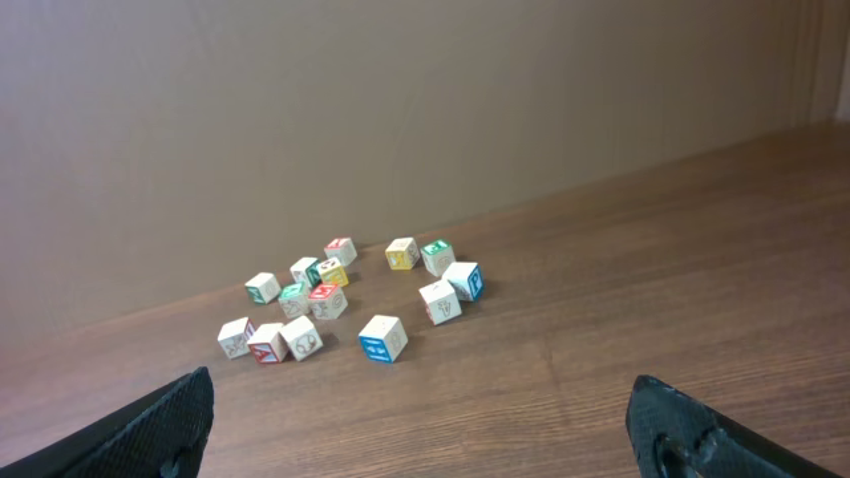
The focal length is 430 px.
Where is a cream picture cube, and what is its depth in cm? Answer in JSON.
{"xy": [299, 332], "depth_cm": 43.7}
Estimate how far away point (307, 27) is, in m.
0.518
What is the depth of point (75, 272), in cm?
66.0
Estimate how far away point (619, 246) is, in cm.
45.4
